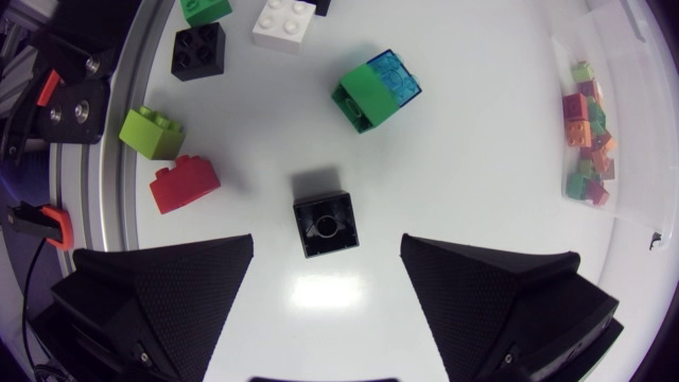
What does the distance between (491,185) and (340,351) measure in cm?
19.0

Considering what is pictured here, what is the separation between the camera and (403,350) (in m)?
0.173

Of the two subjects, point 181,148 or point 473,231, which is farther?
point 473,231

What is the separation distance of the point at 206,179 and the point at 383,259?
12.8 centimetres

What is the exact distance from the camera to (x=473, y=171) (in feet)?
0.551

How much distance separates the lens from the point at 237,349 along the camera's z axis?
153 mm

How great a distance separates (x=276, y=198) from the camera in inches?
5.88

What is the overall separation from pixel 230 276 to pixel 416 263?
0.242 ft

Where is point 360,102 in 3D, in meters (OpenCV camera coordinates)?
(0.016, -0.040, 0.120)

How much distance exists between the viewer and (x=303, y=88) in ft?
0.480

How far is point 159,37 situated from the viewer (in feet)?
0.414

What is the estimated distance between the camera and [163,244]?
140 millimetres

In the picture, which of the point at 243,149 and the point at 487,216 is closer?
the point at 243,149

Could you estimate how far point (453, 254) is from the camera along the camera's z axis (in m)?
0.064

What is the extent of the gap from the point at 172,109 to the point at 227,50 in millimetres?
55

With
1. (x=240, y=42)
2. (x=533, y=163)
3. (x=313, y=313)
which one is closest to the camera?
(x=240, y=42)

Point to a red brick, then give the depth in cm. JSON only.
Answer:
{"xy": [183, 183], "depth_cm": 11.1}

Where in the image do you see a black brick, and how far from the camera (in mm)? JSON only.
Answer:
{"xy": [326, 221], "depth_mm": 136}

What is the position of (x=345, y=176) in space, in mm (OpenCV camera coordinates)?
(10, -1, 154)
